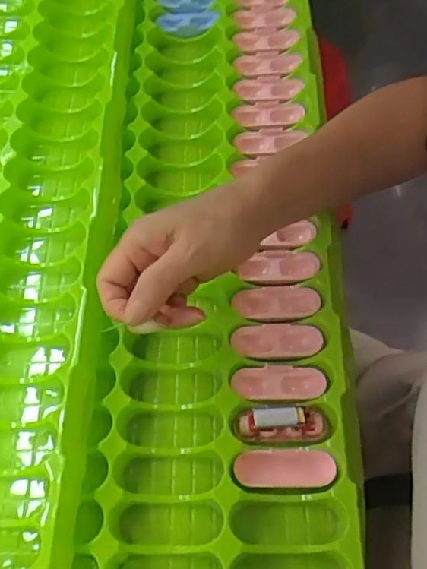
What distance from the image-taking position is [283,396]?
1.320 feet

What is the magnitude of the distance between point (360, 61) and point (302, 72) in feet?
3.404

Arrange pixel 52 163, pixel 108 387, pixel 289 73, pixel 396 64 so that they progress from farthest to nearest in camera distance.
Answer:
1. pixel 396 64
2. pixel 289 73
3. pixel 52 163
4. pixel 108 387

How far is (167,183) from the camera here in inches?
19.80

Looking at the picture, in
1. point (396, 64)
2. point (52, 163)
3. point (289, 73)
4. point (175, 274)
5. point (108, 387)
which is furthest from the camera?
point (396, 64)

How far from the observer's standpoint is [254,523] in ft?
1.234

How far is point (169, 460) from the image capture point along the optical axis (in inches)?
15.46

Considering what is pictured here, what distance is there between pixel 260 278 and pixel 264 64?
0.740ft

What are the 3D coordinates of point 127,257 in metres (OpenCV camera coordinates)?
(-0.053, -0.017, 0.360)

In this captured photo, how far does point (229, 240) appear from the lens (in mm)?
358

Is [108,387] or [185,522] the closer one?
[185,522]

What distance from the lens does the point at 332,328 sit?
41.0 centimetres

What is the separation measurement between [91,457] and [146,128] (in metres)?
0.281

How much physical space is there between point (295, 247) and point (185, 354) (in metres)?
0.120

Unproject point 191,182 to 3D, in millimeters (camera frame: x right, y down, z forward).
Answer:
(-19, -88, 506)

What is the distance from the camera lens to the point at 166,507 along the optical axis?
38.0cm

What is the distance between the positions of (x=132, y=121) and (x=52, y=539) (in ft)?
1.139

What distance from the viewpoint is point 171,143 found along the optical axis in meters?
0.526

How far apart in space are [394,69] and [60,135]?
1.173 meters

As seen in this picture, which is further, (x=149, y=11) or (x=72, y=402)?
(x=149, y=11)

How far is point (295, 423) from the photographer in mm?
378

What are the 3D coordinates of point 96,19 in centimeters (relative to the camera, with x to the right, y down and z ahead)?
(-11.2, -25.3, 56.6)

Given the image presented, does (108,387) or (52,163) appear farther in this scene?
(52,163)
